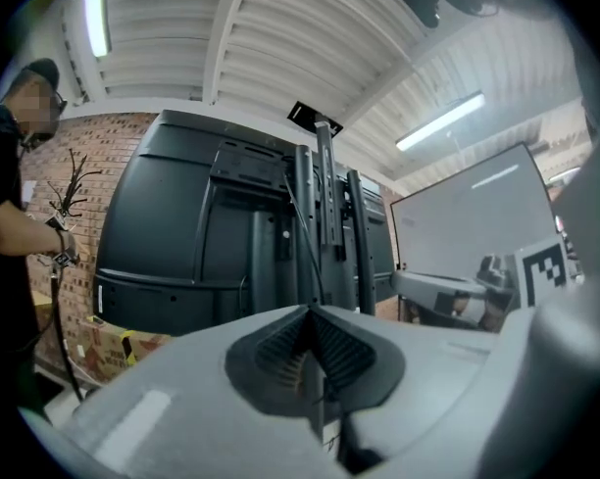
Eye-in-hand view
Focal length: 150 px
Question: What's the depth to the spot at pixel (196, 200) in cm?
Answer: 31.5 centimetres

Question: Locate the stand with one point.
Answer: (325, 211)

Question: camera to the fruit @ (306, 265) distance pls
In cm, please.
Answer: I can't tell, because I don't see any fruit.

